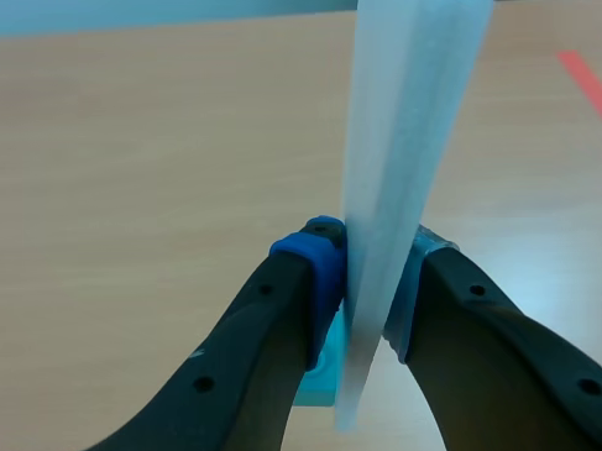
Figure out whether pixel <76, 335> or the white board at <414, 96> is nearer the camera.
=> Should be the white board at <414, 96>.
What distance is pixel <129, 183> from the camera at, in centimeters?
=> About 33.1 cm from the camera.
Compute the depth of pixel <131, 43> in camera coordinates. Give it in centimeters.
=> Maybe 42.3 cm.
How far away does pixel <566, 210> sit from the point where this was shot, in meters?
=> 0.300 m.
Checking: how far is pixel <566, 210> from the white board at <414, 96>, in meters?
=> About 0.287 m.
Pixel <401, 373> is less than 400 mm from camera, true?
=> yes
